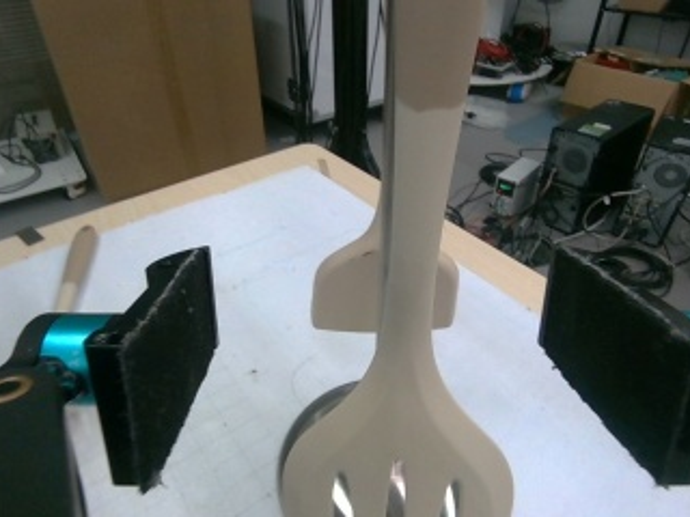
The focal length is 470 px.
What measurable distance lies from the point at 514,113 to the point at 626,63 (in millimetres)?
561

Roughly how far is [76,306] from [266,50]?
2.09 m

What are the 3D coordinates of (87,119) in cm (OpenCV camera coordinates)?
(-94.9, -51.3, 168.7)

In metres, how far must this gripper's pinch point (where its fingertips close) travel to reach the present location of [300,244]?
0.43

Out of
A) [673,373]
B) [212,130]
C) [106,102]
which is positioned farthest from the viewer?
[212,130]

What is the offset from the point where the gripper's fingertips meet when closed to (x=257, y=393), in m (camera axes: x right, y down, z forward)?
(-0.076, 0.102, 0.263)

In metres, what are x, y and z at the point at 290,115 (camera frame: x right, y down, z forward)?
(-0.285, -0.739, 2.405)

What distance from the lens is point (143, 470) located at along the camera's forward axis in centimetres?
6.6

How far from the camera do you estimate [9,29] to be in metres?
1.97

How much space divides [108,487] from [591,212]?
1673 mm

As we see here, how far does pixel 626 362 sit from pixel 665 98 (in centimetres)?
255.1

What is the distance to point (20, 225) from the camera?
68.21 inches

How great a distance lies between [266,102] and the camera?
97.09 inches

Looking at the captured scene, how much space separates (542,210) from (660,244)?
0.38 meters

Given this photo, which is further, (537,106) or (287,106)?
(537,106)

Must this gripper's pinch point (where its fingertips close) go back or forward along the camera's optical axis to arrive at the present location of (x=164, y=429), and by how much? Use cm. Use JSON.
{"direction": "back", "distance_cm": 4.0}

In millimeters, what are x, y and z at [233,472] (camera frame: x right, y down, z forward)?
(-77, 149, 323)

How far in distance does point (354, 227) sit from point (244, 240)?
0.432 ft

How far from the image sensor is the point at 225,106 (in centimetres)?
192.5

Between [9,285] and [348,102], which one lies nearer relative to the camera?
[9,285]

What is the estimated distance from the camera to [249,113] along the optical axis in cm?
199.9

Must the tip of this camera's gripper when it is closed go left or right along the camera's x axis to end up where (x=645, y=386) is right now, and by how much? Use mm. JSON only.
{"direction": "right", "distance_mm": 41}

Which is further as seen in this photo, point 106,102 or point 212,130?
point 212,130

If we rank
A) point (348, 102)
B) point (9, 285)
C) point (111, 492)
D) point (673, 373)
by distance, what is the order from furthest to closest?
point (348, 102) → point (9, 285) → point (111, 492) → point (673, 373)

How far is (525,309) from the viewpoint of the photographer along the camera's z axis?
449 millimetres

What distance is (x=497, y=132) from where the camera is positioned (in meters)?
2.41

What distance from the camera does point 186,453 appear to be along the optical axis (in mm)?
335
